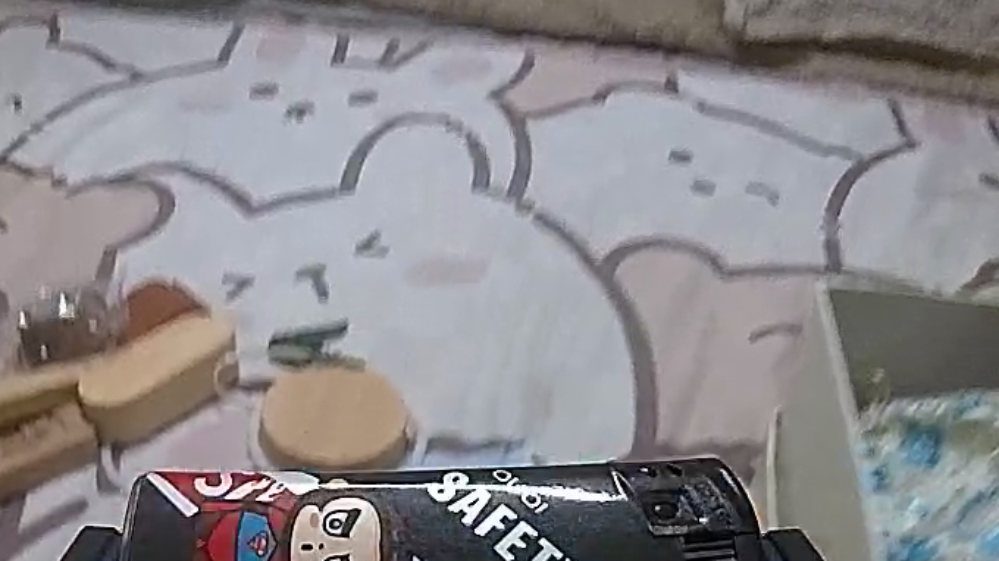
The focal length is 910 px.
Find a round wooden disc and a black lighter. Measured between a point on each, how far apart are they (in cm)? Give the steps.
Round wooden disc: pixel (328, 420), depth ≈ 39.8 cm
Black lighter: pixel (548, 560), depth ≈ 10.3 cm
Gap across the image ≈ 6.8 cm
Depth gap = 39.8 − 10.3 = 29.5 cm
Total distance = √(gap across the image² + depth gap²) = √(6.8² + 29.5²) = 30.3 cm
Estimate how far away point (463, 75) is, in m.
0.752
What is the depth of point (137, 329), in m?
0.444
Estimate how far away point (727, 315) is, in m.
0.493
